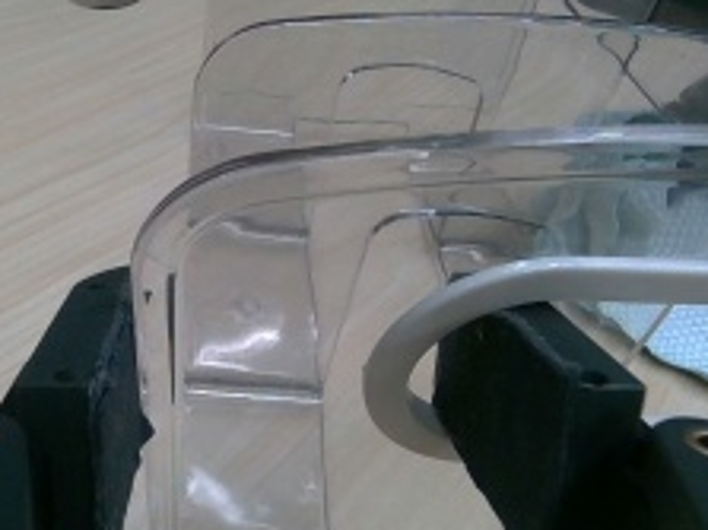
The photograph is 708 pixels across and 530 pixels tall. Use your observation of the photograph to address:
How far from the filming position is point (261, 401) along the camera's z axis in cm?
22.0

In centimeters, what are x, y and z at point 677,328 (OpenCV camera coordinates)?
(12.0, 2.4, 28.4)

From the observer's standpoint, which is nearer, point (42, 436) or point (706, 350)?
point (42, 436)

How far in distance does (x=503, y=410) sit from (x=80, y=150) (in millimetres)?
275

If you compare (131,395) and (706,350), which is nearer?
(131,395)

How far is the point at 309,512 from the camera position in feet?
0.645

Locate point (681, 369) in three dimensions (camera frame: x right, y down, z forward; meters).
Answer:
(0.116, 0.038, 0.272)

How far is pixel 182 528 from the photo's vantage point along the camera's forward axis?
18.4 cm

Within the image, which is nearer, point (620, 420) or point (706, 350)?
point (620, 420)

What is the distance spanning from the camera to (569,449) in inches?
2.95

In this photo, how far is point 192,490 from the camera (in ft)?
0.631

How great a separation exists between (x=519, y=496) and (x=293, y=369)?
0.499 ft

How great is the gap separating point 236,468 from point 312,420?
0.099ft

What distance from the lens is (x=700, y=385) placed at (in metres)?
0.269

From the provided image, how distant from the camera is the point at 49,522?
0.068m

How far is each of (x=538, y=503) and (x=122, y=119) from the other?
305 millimetres

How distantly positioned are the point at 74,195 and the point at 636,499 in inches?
10.37

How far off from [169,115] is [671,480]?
0.314 metres

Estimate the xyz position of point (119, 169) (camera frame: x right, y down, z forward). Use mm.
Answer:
(-107, -44, 302)

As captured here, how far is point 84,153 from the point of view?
1.007ft

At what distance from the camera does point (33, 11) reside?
1.336ft
